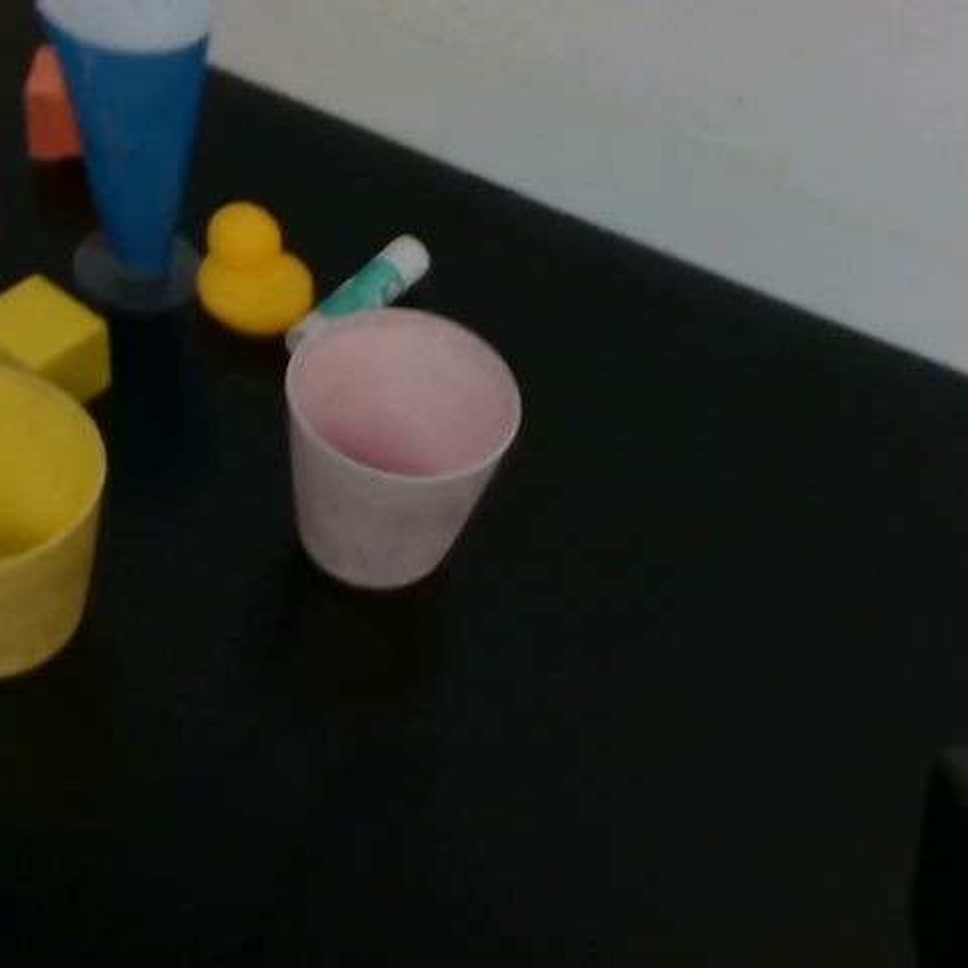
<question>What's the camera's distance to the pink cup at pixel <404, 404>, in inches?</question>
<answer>18.9 inches.</answer>
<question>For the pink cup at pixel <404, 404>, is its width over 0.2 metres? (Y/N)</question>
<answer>N.</answer>
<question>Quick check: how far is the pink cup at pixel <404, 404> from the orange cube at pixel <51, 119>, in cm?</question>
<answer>25.3 centimetres.</answer>
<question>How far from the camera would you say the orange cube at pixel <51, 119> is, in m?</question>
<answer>0.587 metres.</answer>
